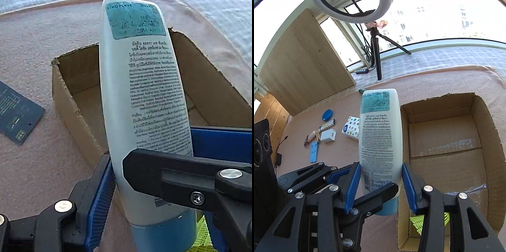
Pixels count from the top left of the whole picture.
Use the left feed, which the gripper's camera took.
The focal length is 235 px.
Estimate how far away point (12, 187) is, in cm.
17.8
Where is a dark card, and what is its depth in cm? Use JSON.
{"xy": [2, 108], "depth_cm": 21.7}
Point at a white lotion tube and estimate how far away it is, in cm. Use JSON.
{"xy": [143, 107], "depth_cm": 10.3}
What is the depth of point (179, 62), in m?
0.307
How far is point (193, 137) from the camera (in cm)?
13.0
